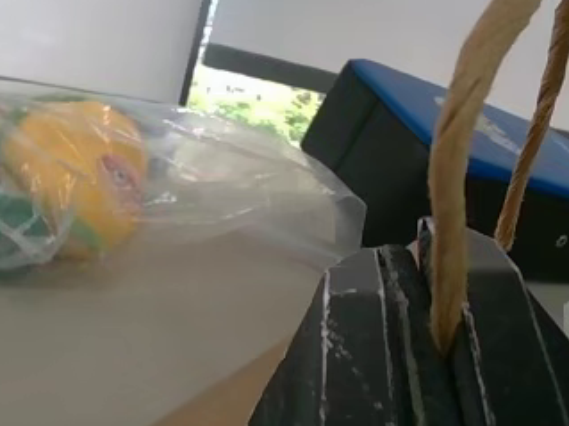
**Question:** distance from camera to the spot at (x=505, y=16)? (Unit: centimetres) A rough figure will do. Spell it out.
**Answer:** Six centimetres

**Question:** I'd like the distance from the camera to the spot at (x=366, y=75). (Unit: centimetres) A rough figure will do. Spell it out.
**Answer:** Sixty-six centimetres

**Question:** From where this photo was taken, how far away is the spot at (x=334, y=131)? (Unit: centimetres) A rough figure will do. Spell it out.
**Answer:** Seventy centimetres

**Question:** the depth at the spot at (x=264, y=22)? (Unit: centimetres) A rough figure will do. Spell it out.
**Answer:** Eighty-three centimetres

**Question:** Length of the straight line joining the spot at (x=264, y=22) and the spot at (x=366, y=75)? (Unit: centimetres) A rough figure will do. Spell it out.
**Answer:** Twenty-two centimetres

